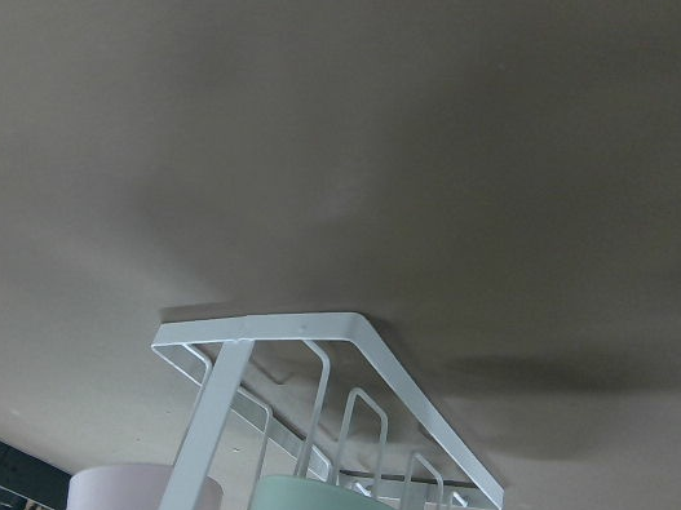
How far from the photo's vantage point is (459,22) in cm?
15.0

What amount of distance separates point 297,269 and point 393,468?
237 mm

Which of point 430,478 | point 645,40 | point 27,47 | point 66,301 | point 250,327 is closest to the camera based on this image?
point 645,40

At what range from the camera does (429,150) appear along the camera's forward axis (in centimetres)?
18.4

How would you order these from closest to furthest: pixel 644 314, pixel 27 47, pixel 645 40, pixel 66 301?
1. pixel 645 40
2. pixel 27 47
3. pixel 644 314
4. pixel 66 301

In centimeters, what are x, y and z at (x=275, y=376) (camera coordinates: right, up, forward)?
(-3.8, -7.2, 35.3)

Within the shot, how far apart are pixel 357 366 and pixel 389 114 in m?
0.169

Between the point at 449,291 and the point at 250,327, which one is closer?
the point at 449,291

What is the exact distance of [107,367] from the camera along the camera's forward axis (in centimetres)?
41.6

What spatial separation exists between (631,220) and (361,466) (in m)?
0.321

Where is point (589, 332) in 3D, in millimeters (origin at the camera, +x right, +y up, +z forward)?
(97, -30, 237)

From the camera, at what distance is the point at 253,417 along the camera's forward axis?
1.283 feet

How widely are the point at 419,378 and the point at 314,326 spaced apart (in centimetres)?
7.0

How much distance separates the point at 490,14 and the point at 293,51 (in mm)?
53

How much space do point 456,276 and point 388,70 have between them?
3.68 inches

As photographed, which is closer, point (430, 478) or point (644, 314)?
point (644, 314)

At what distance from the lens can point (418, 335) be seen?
0.272 meters

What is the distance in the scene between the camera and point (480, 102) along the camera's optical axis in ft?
0.546

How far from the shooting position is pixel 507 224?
0.660 ft

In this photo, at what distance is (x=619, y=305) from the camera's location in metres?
0.220

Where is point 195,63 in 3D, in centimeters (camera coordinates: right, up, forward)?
(-4.3, 5.7, 18.0)

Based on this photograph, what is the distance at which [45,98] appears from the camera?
20.9cm
